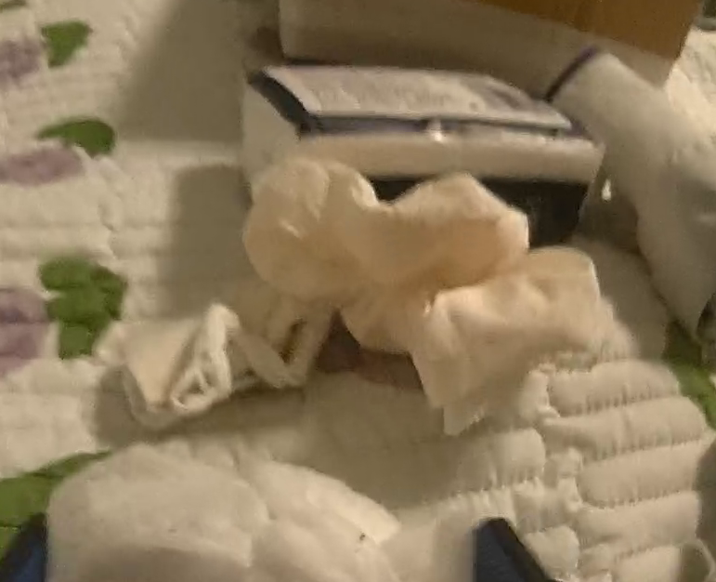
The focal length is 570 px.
> Please determine how far apart the cream crumpled cloth seen at (410, 266) and the surface at (16, 403) are. (in centimeters) Use a full sentence.
The cream crumpled cloth seen at (410, 266) and the surface at (16, 403) are 11.3 centimeters apart.
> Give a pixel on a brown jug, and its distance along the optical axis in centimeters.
No brown jug in view, so I can't say.
> Find a small white cloth and give the pixel.
(188, 368)
> Say which is nearer to the lens: the surface at (562, 459) or the white cotton wad seen at (215, 554). Use a full sentence.
Between the surface at (562, 459) and the white cotton wad seen at (215, 554), the one more in the foreground is the white cotton wad seen at (215, 554).
> What depth would a depth sensor at the camera report for the surface at (622, 18)? (in centimeters) Use a full sentence.
From the viewpoint of this photo, the surface at (622, 18) is 24.9 centimeters away.
